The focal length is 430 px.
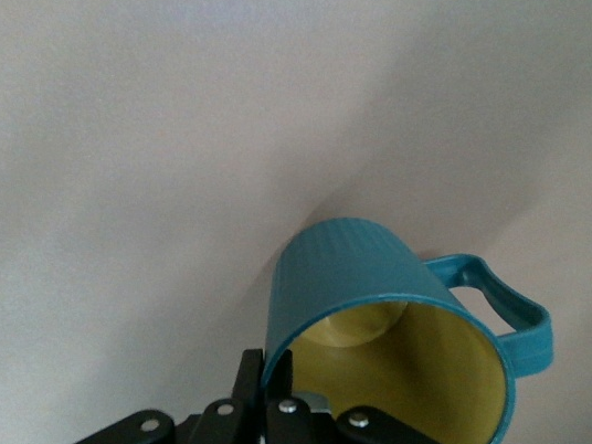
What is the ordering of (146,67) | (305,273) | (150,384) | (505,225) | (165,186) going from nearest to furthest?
(305,273), (146,67), (165,186), (505,225), (150,384)

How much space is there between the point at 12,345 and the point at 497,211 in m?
0.283

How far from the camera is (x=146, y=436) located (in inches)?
4.13

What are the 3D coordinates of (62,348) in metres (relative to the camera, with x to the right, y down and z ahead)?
(-0.135, 0.073, 0.247)

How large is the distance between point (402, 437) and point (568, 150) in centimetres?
19.0

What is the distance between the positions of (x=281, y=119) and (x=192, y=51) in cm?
5.0

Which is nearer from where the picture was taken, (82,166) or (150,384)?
(82,166)

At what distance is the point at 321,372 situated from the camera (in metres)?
0.209

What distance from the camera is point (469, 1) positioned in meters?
0.189

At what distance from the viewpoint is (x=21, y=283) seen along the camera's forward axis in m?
0.228

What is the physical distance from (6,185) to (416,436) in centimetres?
21.1

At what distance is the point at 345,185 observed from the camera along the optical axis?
8.67 inches

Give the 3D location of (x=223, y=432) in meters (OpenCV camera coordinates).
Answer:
(-0.018, 0.053, 0.107)

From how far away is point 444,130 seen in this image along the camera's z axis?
21.3 centimetres

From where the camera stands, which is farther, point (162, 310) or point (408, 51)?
point (162, 310)

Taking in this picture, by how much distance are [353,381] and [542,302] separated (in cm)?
13.8

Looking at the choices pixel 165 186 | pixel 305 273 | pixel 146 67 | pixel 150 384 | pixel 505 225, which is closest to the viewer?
pixel 305 273

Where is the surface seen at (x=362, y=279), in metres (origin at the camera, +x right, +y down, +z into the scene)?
(0.021, 0.019, 0.138)

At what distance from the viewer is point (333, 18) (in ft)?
0.616

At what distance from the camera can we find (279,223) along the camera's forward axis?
0.226 m

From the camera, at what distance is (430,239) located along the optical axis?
237 millimetres

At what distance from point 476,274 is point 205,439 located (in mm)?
149

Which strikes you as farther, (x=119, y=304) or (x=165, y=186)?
(x=119, y=304)
